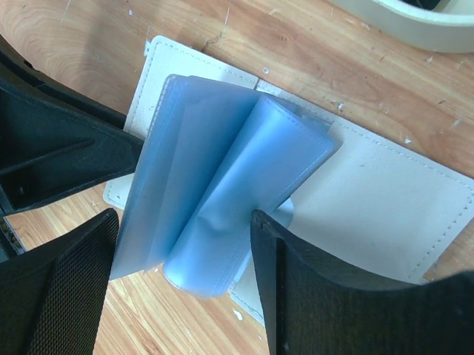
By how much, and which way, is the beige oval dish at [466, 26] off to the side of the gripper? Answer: 0.073 m right
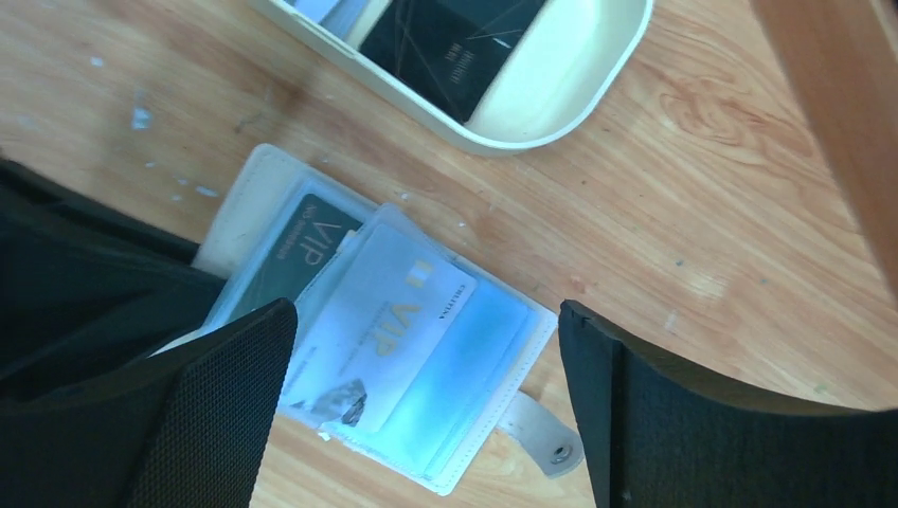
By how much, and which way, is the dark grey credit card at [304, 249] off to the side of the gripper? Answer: 0.049 m left
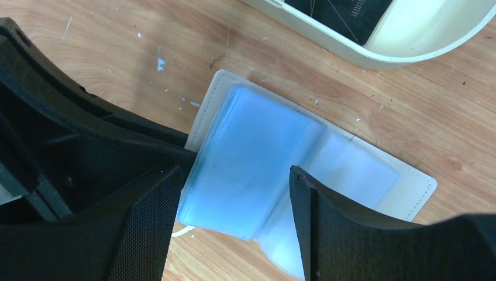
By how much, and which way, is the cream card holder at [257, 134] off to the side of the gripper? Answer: 0.013 m right
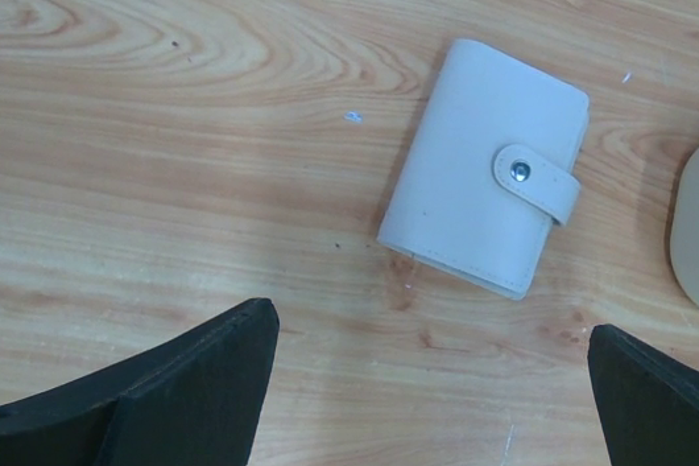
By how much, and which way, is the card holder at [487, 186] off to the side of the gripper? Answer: 0.027 m right
